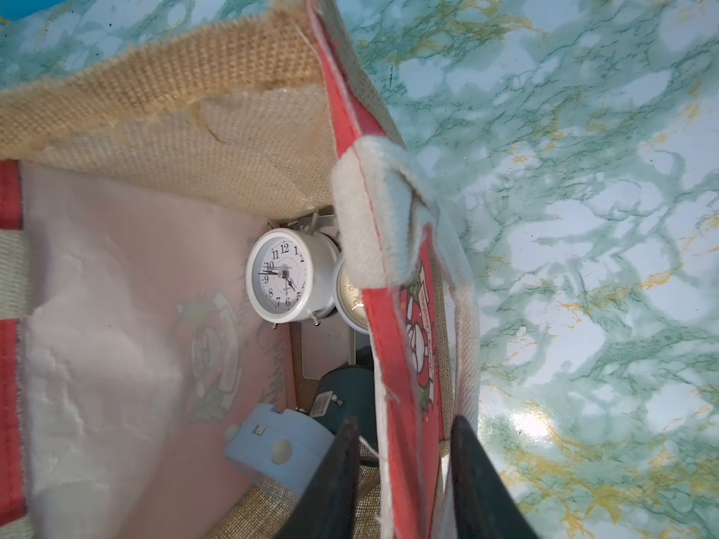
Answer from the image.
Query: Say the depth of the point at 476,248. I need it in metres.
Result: 0.293
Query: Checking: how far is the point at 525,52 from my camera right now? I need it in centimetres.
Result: 28.0
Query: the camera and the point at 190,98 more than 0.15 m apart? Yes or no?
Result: no
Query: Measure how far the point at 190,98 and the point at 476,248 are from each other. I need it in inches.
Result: 10.1
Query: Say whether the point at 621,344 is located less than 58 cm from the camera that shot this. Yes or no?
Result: yes
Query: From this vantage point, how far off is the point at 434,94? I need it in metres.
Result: 0.306
